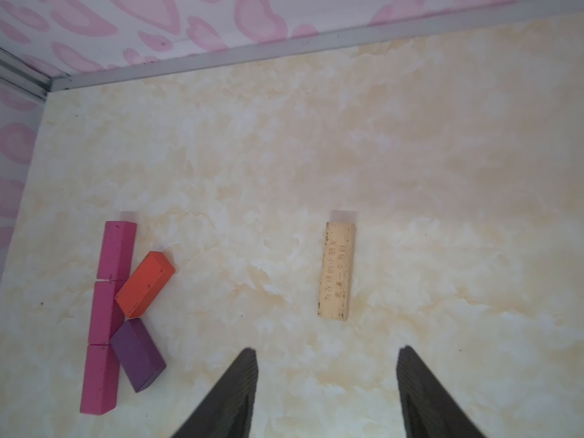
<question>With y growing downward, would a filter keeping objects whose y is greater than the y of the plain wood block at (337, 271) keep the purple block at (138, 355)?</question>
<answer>yes</answer>
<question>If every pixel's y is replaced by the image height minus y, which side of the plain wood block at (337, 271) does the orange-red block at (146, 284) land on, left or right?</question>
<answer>left</answer>
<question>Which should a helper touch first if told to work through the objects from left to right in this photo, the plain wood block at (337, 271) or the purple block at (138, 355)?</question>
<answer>the purple block</answer>
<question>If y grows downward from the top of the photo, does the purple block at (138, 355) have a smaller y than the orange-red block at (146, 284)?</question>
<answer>no</answer>
